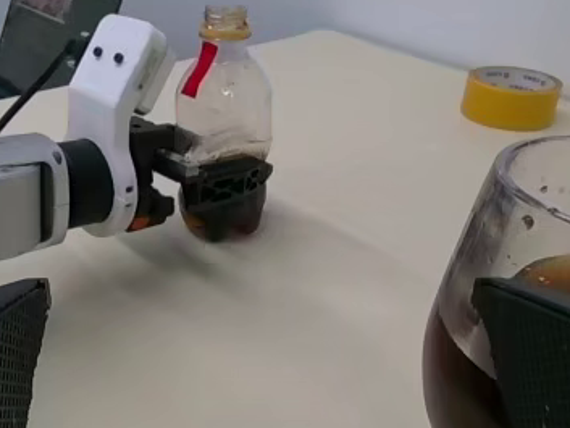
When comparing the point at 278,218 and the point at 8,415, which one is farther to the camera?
the point at 278,218

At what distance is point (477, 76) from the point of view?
67.5 centimetres

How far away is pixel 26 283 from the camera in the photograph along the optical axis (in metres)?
0.092

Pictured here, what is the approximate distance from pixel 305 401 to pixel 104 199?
153 millimetres

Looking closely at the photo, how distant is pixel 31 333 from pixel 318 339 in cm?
28.4

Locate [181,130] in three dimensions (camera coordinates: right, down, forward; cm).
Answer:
(-6.4, -5.1, 38.7)

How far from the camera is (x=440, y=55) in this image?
2.837ft

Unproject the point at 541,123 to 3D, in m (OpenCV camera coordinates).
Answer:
(0.248, -0.088, 0.660)

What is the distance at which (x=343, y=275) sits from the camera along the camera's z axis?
418 millimetres

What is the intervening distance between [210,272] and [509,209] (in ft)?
0.900

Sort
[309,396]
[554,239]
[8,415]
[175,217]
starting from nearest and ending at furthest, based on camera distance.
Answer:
1. [8,415]
2. [554,239]
3. [309,396]
4. [175,217]

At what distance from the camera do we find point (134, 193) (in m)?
0.357

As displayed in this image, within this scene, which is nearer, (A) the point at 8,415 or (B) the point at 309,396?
(A) the point at 8,415

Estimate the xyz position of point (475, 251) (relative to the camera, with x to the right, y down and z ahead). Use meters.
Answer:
(0.046, 0.009, 0.163)

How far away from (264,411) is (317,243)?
0.161 metres

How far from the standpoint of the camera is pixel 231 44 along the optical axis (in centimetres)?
38.2

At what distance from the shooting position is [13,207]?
11.86 inches

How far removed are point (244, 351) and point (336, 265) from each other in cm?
10.7

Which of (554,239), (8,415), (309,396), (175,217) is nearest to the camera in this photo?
(8,415)

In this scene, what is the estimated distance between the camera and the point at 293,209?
486mm

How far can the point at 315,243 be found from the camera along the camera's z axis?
1.478 feet

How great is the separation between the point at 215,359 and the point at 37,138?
0.151m

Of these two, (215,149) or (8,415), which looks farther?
(215,149)
